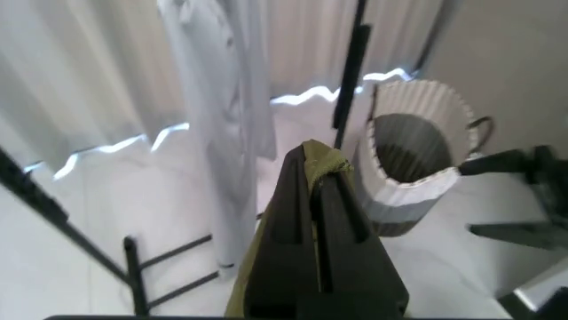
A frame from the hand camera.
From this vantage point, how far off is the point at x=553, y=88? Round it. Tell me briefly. The point at x=553, y=88 lies at roughly 1.09 metres from the camera.
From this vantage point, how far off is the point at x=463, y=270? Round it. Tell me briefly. The point at x=463, y=270 lies at roughly 1.00 metres from the camera.
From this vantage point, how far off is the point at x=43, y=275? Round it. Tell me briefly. The point at x=43, y=275 lies at roughly 0.95 metres from the camera.
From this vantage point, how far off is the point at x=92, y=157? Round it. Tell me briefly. The point at x=92, y=157 lies at roughly 1.25 metres from the camera.
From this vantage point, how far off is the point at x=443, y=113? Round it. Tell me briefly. The point at x=443, y=113 lies at roughly 1.01 metres from the camera.
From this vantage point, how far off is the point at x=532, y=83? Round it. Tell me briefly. The point at x=532, y=83 lies at roughly 1.15 metres from the camera.
